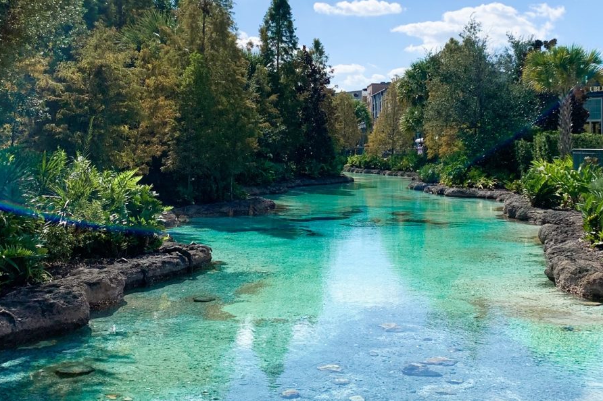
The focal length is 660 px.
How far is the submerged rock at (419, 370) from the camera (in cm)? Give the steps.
Endpoints: (401, 369), (440, 371)
Physical span: about 35.8 cm
Span in pixels = sqrt((440 - 401)^2 + (371 - 369)^2) = 39 px
Depth = focal length * physical span / span in pixels = 660 * 35.8 / 39 = 605.8 cm
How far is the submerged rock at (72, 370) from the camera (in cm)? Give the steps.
Endpoints: (53, 370), (95, 371)
Physical span: about 38.0 cm
Span in pixels = sqrt((95 - 53)^2 + (371 - 370)^2) = 42 px
Depth = focal length * physical span / span in pixels = 660 * 38.0 / 42 = 597.1 cm
